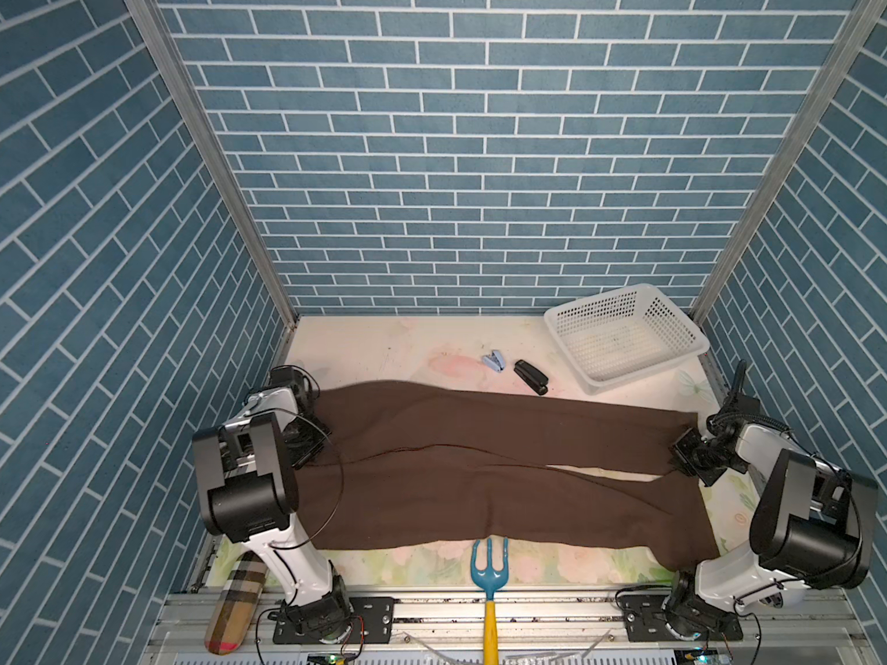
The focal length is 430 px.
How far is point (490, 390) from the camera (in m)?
1.075
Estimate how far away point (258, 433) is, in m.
0.514
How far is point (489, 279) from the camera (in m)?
1.171
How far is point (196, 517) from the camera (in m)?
0.862
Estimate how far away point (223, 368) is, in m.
0.953
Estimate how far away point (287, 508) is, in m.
0.504
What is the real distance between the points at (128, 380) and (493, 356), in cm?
74.5
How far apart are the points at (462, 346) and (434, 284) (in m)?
0.190
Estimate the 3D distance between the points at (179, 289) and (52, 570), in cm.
47.6
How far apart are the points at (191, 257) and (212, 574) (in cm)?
61.0
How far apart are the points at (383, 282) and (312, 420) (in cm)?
45.8
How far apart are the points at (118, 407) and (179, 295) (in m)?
0.244
